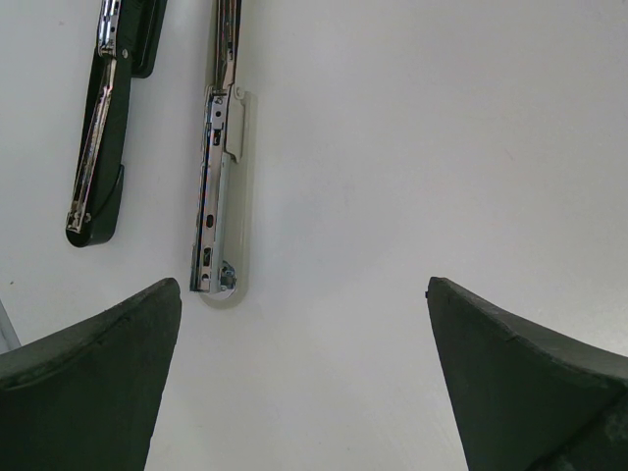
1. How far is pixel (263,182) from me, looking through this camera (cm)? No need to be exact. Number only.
30
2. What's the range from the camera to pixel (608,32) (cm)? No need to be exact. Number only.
25
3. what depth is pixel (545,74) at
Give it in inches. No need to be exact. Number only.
10
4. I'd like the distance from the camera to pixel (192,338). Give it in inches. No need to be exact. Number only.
12
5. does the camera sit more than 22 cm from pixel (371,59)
yes
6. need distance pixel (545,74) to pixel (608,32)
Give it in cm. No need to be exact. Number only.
4
